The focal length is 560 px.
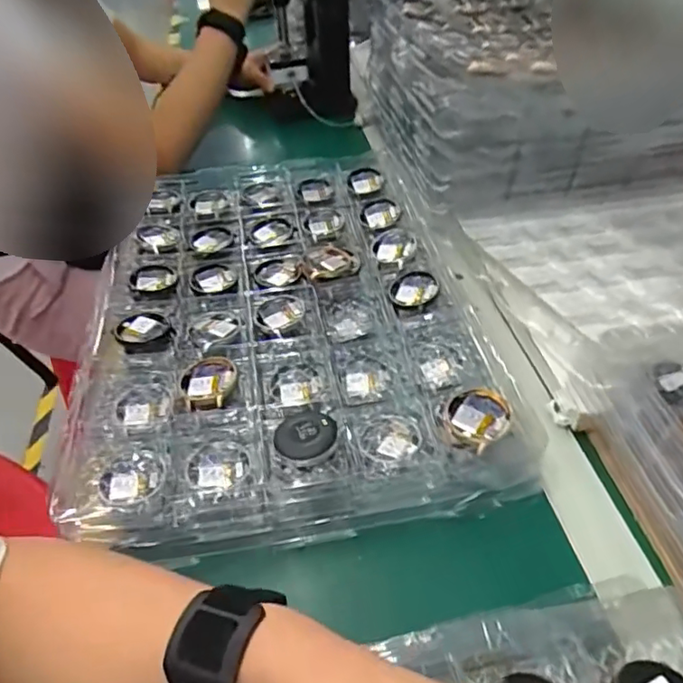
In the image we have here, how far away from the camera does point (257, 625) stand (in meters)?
0.219

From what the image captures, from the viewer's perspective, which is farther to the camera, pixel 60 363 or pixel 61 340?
pixel 60 363

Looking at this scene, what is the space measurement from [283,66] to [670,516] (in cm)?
76.1

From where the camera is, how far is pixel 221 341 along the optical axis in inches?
17.91

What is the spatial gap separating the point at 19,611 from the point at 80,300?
0.655 metres

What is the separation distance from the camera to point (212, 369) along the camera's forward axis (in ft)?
1.401

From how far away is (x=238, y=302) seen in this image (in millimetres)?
501

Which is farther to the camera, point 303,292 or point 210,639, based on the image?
point 303,292

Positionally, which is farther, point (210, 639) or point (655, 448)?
point (655, 448)

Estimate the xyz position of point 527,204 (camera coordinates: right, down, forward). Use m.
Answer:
(0.195, -0.144, 0.592)

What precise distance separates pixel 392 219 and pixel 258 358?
0.205 metres

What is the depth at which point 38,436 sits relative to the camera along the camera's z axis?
1364 millimetres

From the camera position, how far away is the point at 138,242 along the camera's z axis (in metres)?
0.547

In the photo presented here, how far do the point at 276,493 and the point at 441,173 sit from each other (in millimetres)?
376

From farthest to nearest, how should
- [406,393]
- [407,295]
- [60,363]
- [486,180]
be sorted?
[60,363]
[486,180]
[407,295]
[406,393]

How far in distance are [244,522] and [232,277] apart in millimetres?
254

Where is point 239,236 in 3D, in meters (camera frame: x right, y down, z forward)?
(-0.102, -0.106, 0.566)

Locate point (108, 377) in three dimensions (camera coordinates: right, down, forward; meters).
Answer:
(-0.178, 0.027, 0.430)

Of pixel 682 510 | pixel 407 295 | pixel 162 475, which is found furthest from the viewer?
pixel 407 295

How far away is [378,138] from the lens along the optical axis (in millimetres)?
797

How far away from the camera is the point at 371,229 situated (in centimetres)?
55.4

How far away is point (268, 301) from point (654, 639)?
0.357 meters

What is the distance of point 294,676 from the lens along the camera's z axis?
0.659 feet
